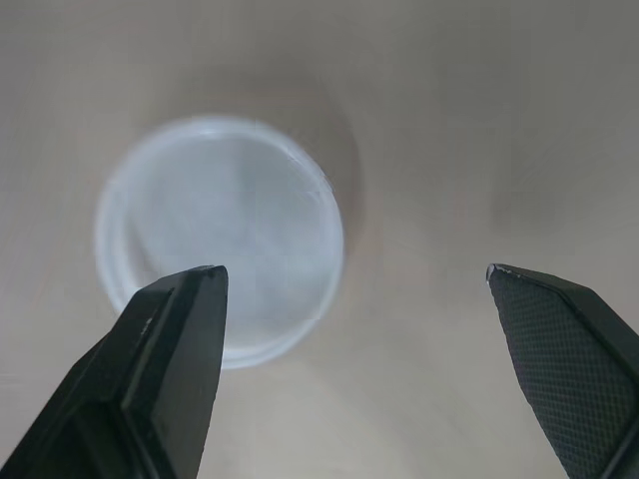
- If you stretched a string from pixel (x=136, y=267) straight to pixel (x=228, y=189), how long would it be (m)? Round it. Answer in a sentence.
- The distance from pixel (x=136, y=267) to pixel (x=228, y=189) is 0.04 metres.
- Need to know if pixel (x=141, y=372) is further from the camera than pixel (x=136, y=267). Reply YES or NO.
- NO
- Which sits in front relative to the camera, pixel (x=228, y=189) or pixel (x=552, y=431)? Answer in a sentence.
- Comparing pixel (x=228, y=189) with pixel (x=552, y=431), the nearer to the camera is pixel (x=552, y=431).
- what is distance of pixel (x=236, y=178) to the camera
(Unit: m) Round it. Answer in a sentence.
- The distance from the camera to pixel (x=236, y=178) is 0.12 metres.
